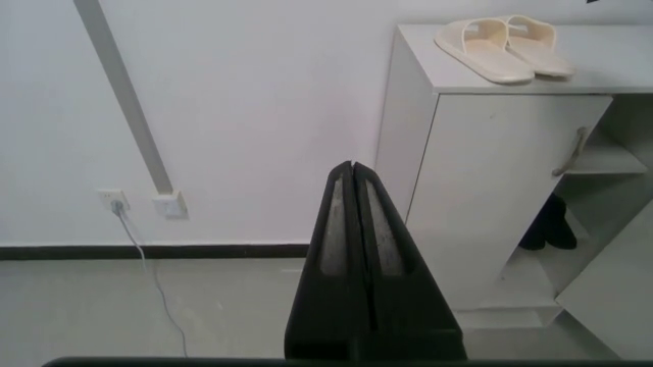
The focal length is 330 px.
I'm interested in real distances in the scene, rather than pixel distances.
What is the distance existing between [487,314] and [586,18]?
27.06 inches

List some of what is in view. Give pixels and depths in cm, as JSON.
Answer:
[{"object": "shelf", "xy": [612, 158], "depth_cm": 57.7}, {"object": "handle", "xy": [574, 153], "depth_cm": 43.4}]

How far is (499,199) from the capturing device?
0.503m

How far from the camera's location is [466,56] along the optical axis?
41.4 cm

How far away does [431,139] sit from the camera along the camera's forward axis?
417mm

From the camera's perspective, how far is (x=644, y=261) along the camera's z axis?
581 mm

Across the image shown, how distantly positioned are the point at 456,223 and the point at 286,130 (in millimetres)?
373

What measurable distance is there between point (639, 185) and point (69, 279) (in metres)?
1.322

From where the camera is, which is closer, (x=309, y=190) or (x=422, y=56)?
(x=422, y=56)

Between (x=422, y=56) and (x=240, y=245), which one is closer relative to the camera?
(x=422, y=56)

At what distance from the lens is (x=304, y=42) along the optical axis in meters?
0.572

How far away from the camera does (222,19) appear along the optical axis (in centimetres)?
54.2

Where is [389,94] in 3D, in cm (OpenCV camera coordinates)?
(11.6, -16.8, 60.2)

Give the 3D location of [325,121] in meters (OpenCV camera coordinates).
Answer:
(0.002, -0.133, 0.677)

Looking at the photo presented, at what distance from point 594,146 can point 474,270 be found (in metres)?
0.313

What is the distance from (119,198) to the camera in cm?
80.1

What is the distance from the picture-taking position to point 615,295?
641 millimetres

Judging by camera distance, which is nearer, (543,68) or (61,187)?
(543,68)
